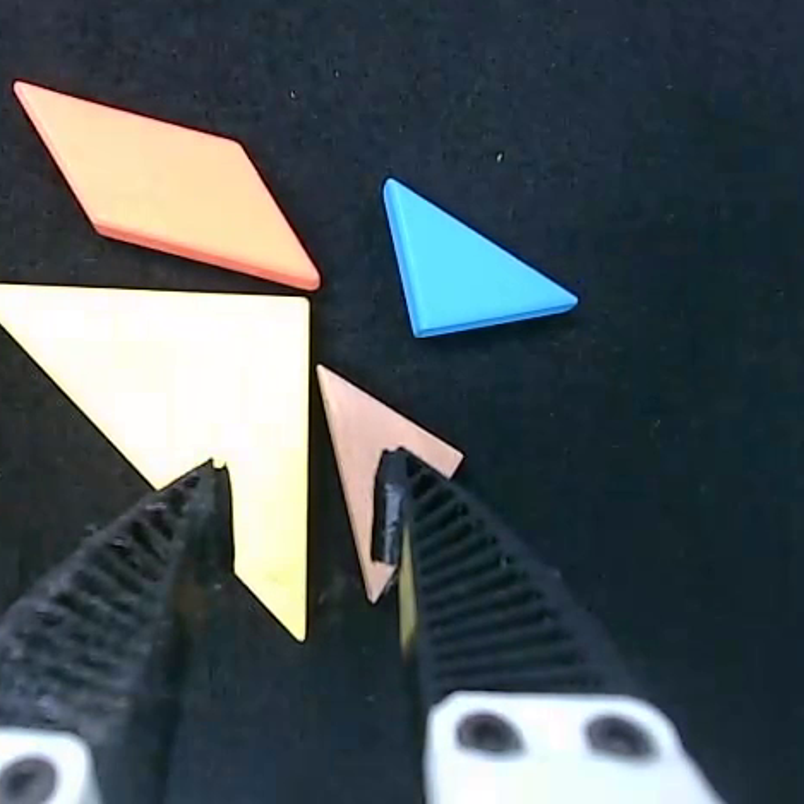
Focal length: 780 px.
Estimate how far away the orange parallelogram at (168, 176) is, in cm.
17.5
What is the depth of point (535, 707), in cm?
7.9
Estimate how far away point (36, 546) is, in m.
0.16
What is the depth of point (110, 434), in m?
0.16
